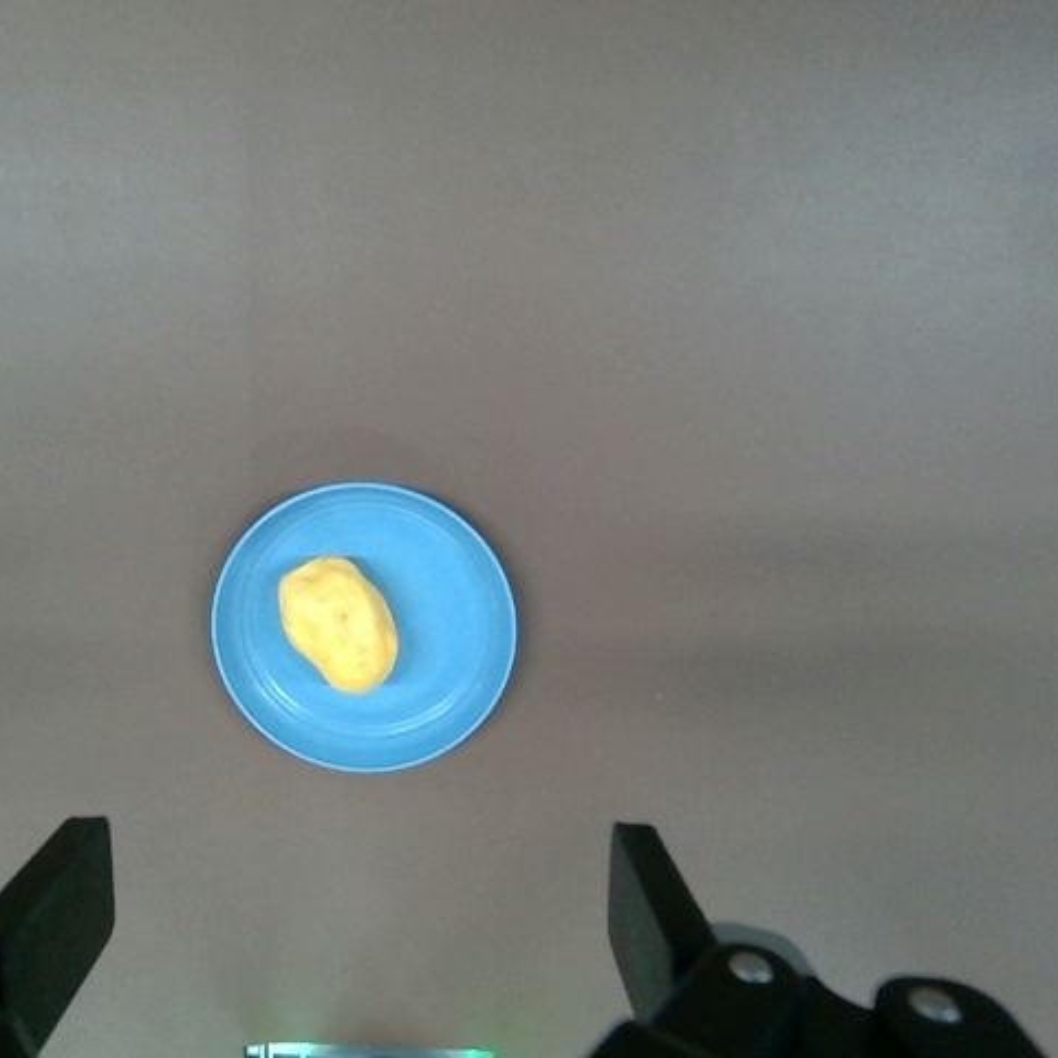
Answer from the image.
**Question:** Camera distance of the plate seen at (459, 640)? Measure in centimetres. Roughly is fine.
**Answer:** approx. 57cm

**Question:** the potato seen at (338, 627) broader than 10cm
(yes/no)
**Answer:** no

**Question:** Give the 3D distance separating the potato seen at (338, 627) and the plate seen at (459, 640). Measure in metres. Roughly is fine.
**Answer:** approx. 0.09m

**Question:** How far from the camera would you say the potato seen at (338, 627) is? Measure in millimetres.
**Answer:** approx. 517mm

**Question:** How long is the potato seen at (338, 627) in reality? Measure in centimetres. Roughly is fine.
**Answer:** approx. 9cm

